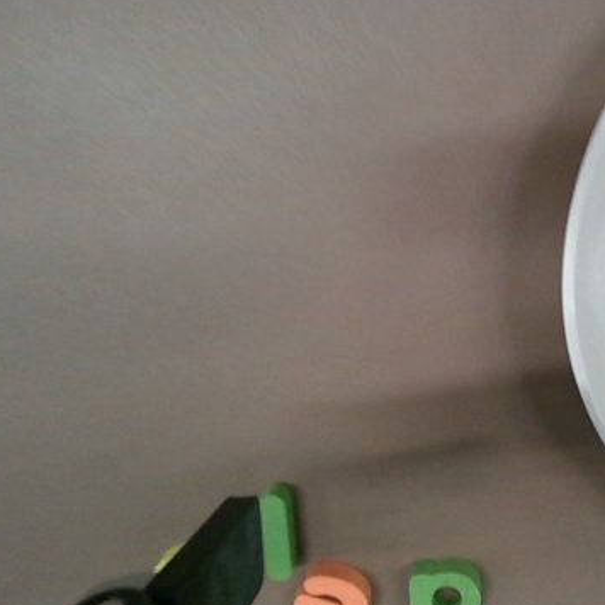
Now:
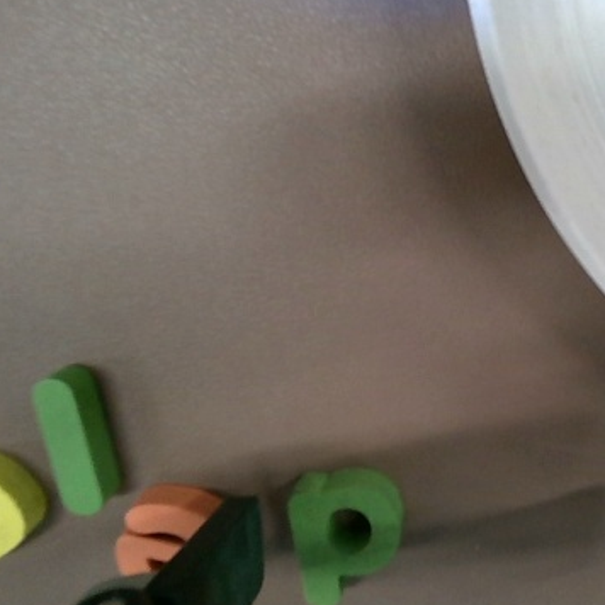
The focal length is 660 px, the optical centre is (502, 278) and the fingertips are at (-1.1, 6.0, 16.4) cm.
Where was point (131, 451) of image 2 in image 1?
[308, 538]
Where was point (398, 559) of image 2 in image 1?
out of view
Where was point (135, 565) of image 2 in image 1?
out of view
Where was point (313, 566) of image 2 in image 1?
out of view
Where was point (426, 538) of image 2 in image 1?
out of view
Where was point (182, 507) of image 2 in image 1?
[340, 578]
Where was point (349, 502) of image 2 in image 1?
[448, 582]
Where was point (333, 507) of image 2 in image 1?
[438, 585]
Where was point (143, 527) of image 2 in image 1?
[314, 591]
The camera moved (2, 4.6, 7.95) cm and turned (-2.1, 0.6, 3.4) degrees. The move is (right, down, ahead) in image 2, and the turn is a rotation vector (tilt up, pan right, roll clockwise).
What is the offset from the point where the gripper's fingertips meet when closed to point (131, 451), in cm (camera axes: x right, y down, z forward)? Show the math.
Match in image 1: (308, 538)
Lens distortion: small
Without the rotation = (308, 538) rotated by (2.1, -0.6, -3.4) degrees = (318, 522)
Disparity in x = 318 - 131 = 187 px
Pixels from centre = 318 - 502 = -184 px
Depth = (focal length * move right - pixels from centre * move ahead) / disparity = (660 * 2 - (-184) * 7.95) / 187 = (1320 - (-1462.8)) / 187 = 2782.8 / 187 = 14.9 cm
Right of the camera: about -8.5 cm
Down from the camera: about 4.0 cm
From the fingertips = (right, down, depth) - fingertips = (-8.5, 4.0, 14.9) - (-1.1, 6.0, 16.4) = (-7.4, -2.0, -1.5) cm
Would the fingertips close on that exact spot? no
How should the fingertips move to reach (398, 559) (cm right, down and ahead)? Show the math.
Match in image 1: out of view, so can't triangulate
Depth: about 15.9 cm
Right of the camera = (x - centre x) * depth / focal length = (398 - 502) * 15.9 / 660 = -2.5 cm
Down from the camera = (y - centre y) * depth / focal length = (559 - 278) * 15.9 / 660 = 6.8 cm
From the fingertips = (right, down, depth) - fingertips = (-2.5, 6.8, 15.9) - (-1.1, 6.0, 16.4) = (-1.4, 0.8, -0.5) cm
Would the fingertips close on that exact spot? yes
